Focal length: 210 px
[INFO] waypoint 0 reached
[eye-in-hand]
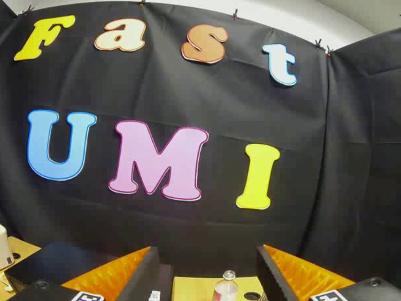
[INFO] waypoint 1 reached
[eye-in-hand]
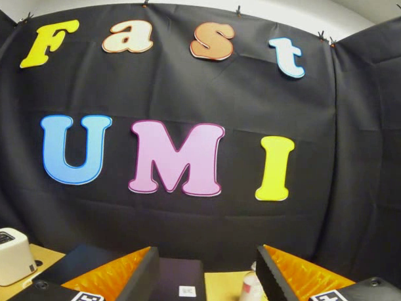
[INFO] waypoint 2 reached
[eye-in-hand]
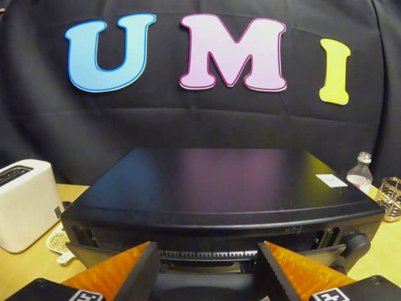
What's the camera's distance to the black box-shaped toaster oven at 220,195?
0.225 metres
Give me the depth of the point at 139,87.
0.645 metres
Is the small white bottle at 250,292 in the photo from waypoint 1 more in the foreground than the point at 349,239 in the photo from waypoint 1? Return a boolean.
true
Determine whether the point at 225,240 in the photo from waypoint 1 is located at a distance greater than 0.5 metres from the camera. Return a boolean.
true
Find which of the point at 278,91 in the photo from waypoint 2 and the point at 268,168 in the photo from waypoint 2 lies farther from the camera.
the point at 278,91 in the photo from waypoint 2
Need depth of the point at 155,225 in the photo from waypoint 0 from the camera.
0.767 metres
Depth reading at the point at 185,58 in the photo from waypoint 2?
0.627 metres
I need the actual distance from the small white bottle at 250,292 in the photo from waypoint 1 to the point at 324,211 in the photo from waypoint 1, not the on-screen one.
0.671 metres
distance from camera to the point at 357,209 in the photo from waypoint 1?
0.768 metres
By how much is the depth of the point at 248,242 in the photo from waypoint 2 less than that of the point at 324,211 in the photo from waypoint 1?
0.712 metres
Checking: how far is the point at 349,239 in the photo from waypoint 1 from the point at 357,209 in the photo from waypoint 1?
0.173 metres
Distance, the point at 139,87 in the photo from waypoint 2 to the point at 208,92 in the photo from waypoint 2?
0.220 metres
